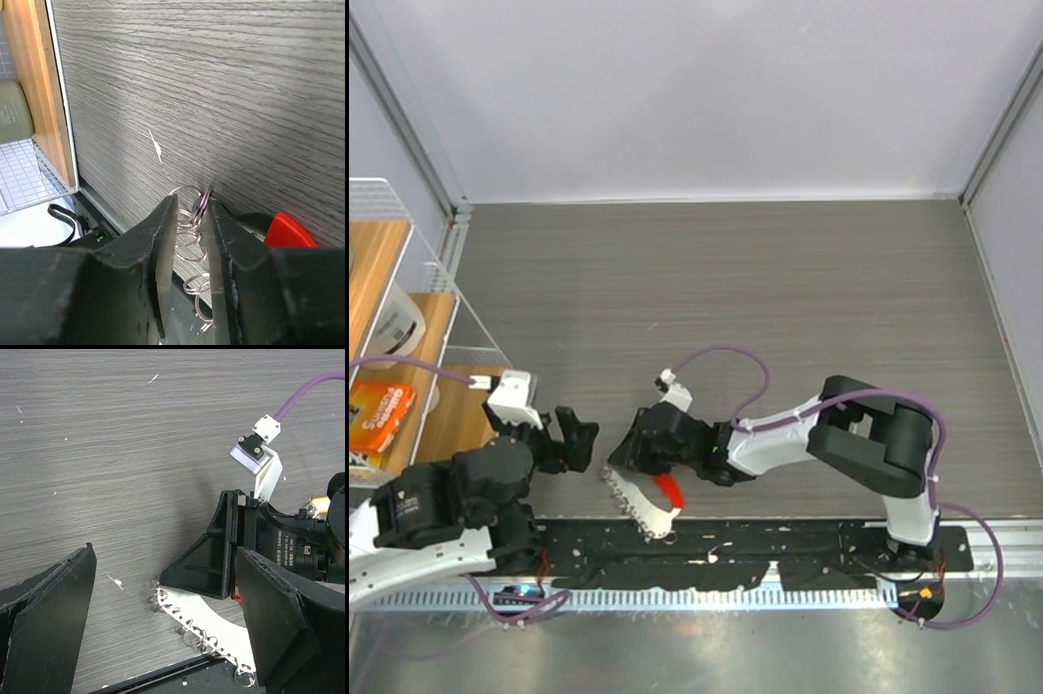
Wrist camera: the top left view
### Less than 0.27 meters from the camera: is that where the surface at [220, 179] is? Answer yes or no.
Yes.

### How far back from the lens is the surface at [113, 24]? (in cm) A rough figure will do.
Around 19 centimeters.

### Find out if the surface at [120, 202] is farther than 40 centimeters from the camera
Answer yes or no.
No.

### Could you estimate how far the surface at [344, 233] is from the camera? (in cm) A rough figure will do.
Around 10 centimeters.

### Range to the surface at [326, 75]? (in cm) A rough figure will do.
Around 9 centimeters.

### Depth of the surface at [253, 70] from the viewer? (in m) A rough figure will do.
Around 0.11 meters.

